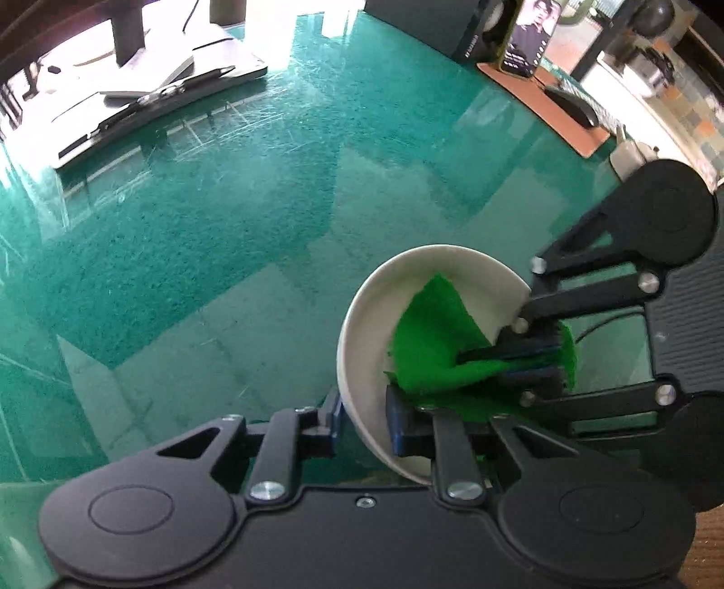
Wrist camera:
If I drew a straight line from the speaker near <475, 32> to the mouse near <570, 106>, how long would it be (centimeters)? Digits only. 19.2
If I drew a straight line from the point at <251, 84> to the point at <260, 162>, how long would it be (centimeters)? Digits only. 11.8
If I drew a straight line from the point at <254, 178> to the point at <565, 125>, how long would it be (centimeters)? Digits only. 43.9
If I drew a straight line from the point at <452, 155> to the point at <495, 523>, how long would it be (centimeters)? Digits only. 28.9
distance camera the mouse near <570, 106>
[centimeters] Digits only. 38.4
Quick one: the point at <254, 178> or the speaker near <475, 32>, which is farther out from the camera? speaker near <475, 32>
Which is at less depth: the point at <495, 523> or the point at <452, 155>? point at <495, 523>
Which has the larger depth value, the point at <260, 162> or the point at <251, 84>? point at <251, 84>
